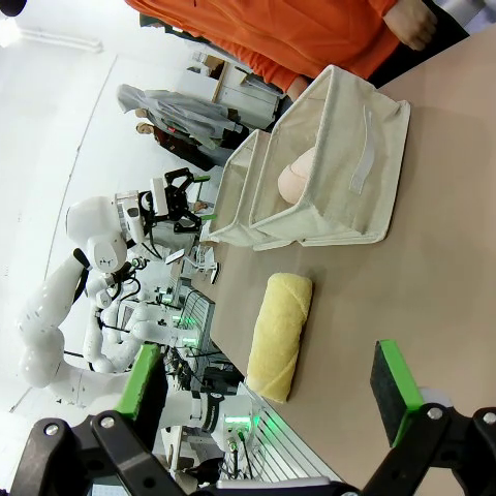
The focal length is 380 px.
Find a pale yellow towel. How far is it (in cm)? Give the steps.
Location: (279, 335)
Opposite edges: (263, 397), (293, 273)
Apparent size = sqrt((293 - 263)**2 + (397 - 273)**2) = 128 px
True size ~ 21.5 cm
Distance from the camera = focal length * true size / apparent size = 380 * 21.5 / 128 = 63.8 cm
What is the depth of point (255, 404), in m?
1.085
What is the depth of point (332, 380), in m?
0.517
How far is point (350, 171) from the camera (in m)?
0.462
